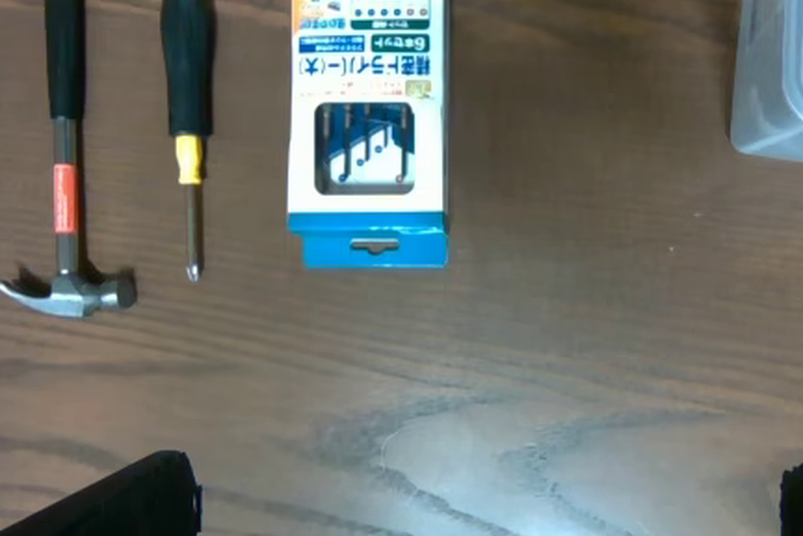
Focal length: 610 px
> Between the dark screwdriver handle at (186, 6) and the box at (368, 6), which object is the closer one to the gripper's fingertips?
the box
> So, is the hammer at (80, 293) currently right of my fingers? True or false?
false
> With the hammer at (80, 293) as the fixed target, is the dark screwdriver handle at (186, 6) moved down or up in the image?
down
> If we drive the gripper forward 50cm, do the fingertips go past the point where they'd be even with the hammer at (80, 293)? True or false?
true
